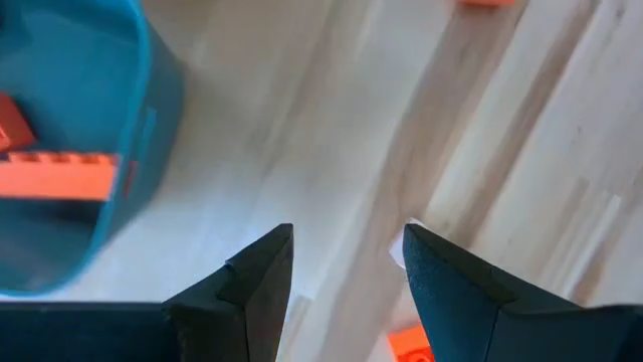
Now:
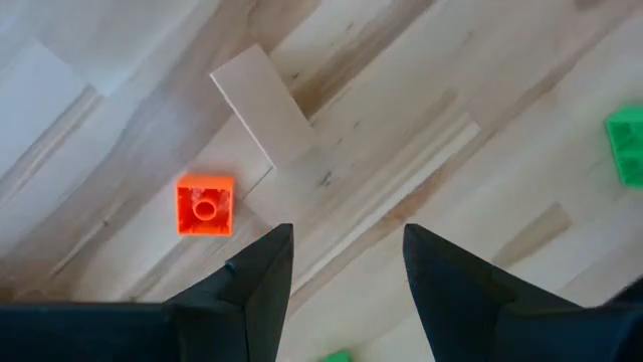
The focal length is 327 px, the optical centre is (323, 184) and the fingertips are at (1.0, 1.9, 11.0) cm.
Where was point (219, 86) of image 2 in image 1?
[394, 258]
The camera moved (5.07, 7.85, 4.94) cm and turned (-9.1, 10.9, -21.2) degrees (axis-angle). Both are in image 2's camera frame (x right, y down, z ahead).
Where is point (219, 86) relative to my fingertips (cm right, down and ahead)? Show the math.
In image 1: (394, 258)
Lens distortion: small
With the camera's turn undone = (394, 258) rotated by (9.1, -10.9, 21.2) degrees = (310, 214)
Disparity in y = 214 - 86 = 128 px
Pixels from centre = 214 - 184 = 30 px
Depth = (focal length × move down - pixels from centre × move ahead) / disparity = (327 × 7.85 - 30 × 4.94) / 128 = (2566.95 - 148.2) / 128 = 2418.75 / 128 = 18.9 cm
Right of the camera = (x - centre x) × depth / focal length = (219 - 323) × 18.9 / 327 = -6.0 cm
Down from the camera = (y - centre y) × depth / focal length = (86 - 184) × 18.9 / 327 = -5.7 cm
Offset = (right, down, depth) - fingertips = (-6.0, -5.7, 18.9) - (1.0, 1.9, 11.0) = (-7.0, -7.6, 7.9) cm
Would closing now pinch that exact spot? no
